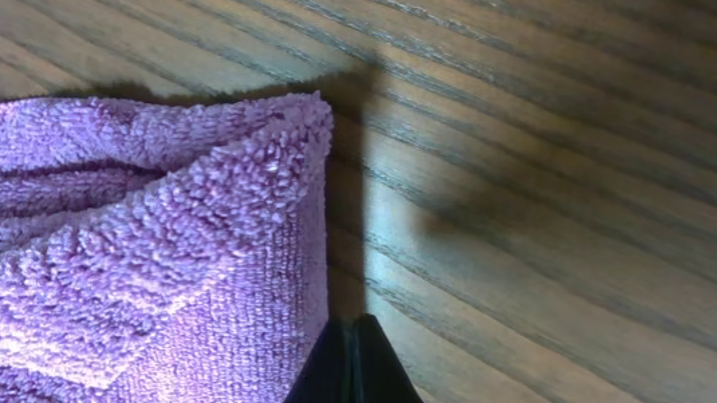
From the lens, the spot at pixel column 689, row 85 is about 8.7 centimeters away.
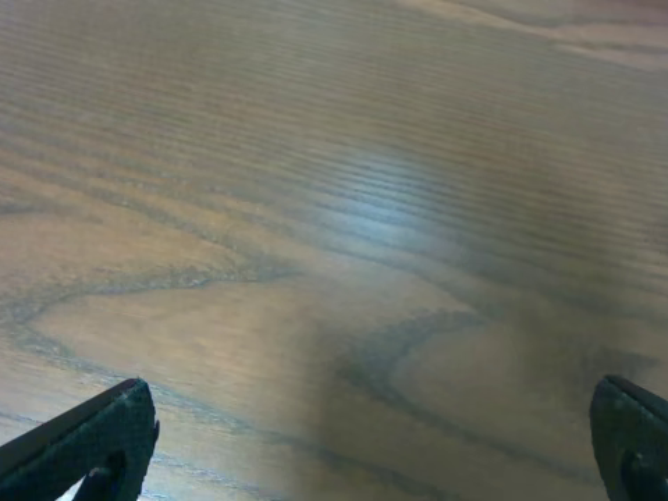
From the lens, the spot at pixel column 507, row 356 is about 18.0 centimeters away.
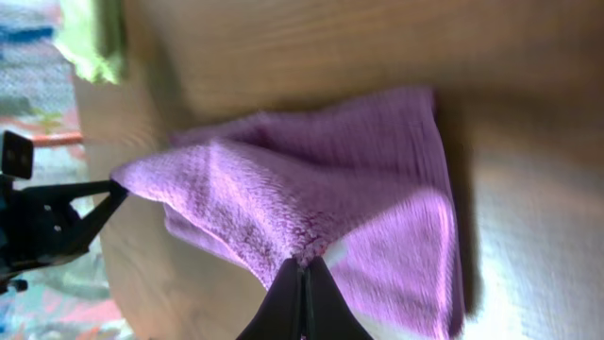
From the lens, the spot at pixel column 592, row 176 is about 9.8 centimeters away.
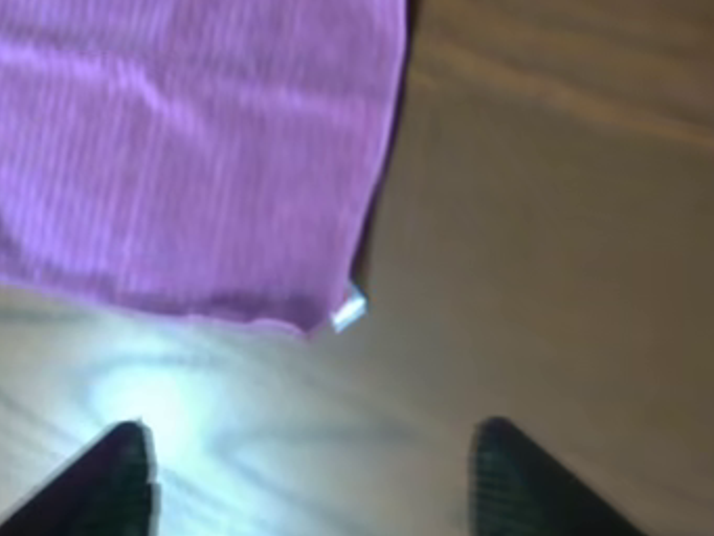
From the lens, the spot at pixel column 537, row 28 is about 35.1 centimeters away.
